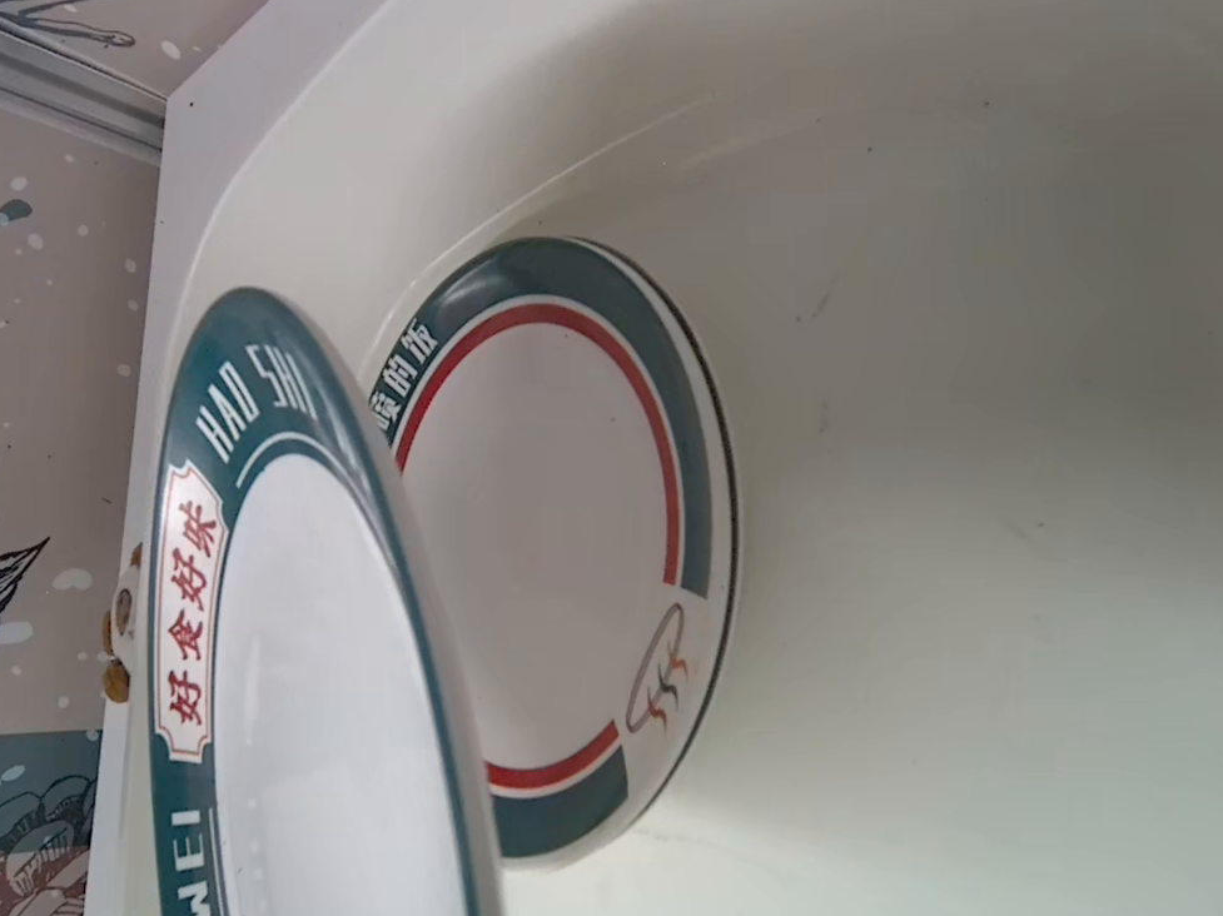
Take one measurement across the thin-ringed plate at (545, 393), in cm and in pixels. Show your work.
Real size ≈ 16.0 cm
Edge pixels: (496, 248), (659, 789)
Apparent size = √((659 - 496)² + (789 - 248)²) = 565 px
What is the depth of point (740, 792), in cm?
21.1
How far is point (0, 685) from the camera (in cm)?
63.8
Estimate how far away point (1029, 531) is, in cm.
16.8
